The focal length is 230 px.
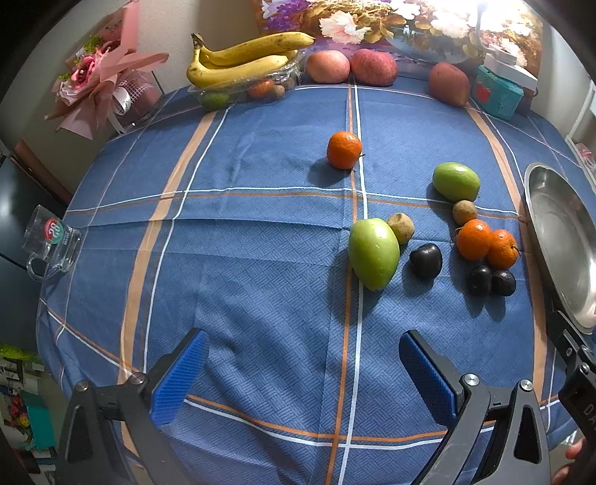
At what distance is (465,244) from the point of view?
154 millimetres

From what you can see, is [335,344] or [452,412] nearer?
[452,412]

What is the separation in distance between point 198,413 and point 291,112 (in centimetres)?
36.3

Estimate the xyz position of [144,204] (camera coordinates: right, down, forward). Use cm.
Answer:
(-21.0, -7.7, 24.7)

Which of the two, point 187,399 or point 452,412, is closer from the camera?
point 452,412

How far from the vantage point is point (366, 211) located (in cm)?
19.7

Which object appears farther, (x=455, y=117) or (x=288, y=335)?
(x=455, y=117)

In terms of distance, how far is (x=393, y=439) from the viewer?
12.4cm

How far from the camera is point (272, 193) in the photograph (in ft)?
0.712

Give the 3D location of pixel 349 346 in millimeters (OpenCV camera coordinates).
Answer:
(35, 62, 158)

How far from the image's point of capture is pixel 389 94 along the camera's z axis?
0.859 feet

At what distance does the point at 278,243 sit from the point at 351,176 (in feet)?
0.328

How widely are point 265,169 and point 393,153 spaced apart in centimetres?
14.2

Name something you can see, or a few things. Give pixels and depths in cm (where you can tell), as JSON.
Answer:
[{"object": "glass mug", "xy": [51, 243]}, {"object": "back edge bananas", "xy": [241, 59]}, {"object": "clear tray", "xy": [223, 95]}, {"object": "long green fruit", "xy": [373, 254], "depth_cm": 14.9}, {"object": "lone orange", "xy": [344, 150], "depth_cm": 19.1}]

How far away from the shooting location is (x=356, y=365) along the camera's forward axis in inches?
5.96

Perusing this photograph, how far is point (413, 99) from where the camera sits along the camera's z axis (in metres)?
0.254

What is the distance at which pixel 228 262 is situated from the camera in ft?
0.645

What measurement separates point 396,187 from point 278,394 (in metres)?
0.210
